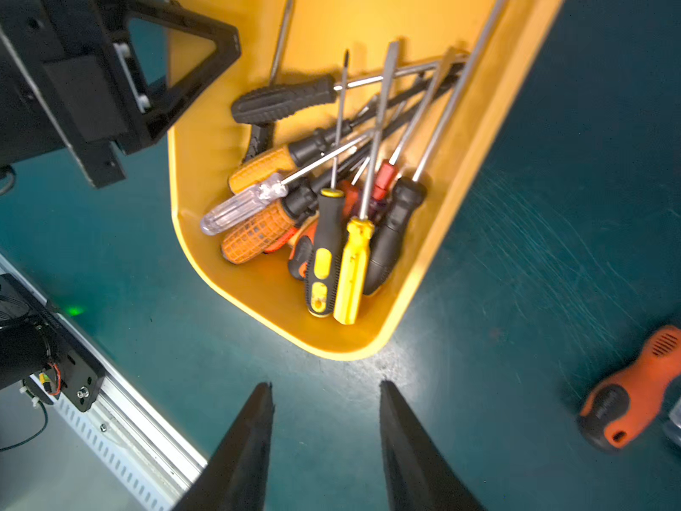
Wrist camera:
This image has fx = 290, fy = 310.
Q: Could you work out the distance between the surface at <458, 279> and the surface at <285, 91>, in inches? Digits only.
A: 6.7
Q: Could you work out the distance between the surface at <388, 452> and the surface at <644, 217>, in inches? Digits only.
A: 8.3
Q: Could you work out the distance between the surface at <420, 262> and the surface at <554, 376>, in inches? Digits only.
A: 6.2
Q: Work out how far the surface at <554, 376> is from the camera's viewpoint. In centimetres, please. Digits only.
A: 21.6
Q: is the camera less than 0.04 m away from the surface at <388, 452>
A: No.
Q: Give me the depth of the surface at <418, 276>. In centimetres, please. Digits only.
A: 13.9
